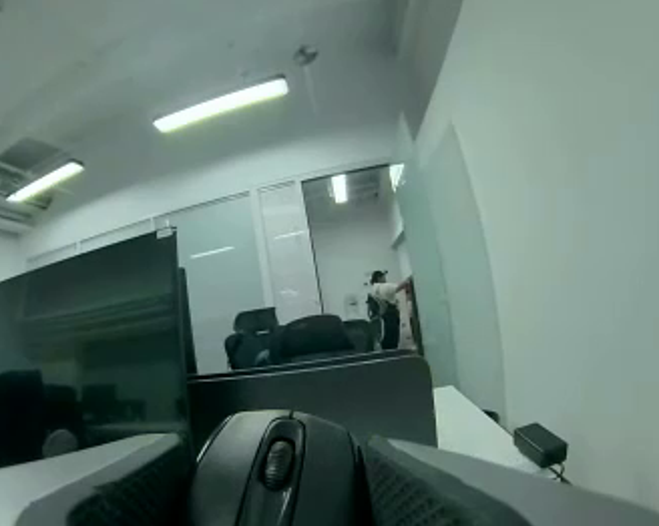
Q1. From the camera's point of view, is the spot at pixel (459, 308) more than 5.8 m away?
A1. nope

